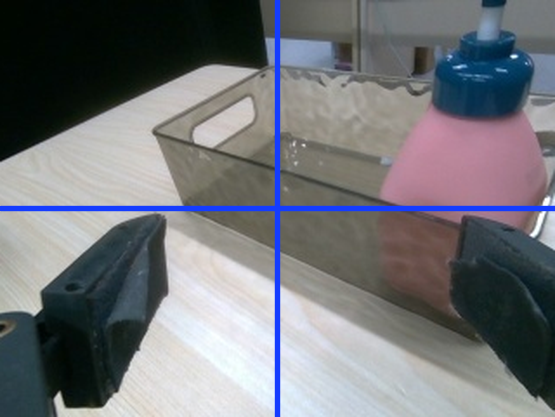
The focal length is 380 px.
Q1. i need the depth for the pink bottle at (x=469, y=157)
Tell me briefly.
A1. 16.1 cm or so.

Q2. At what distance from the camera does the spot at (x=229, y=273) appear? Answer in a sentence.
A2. It's roughly 26.6 cm from the lens.

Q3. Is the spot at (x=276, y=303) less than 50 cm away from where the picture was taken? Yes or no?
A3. yes

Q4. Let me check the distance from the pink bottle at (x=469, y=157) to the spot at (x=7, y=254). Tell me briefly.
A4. Straight line: 36.0 cm.

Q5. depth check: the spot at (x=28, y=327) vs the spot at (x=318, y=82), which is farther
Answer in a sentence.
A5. The spot at (x=318, y=82) is the more distant one.

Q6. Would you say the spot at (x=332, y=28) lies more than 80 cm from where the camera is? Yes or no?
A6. yes

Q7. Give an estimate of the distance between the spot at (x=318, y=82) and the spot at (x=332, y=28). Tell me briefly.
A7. Around 159.4 cm.

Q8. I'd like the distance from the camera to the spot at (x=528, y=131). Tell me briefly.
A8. About 16.2 cm from the camera.

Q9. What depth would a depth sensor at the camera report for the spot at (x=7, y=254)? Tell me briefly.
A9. Somewhere near 32.2 cm.

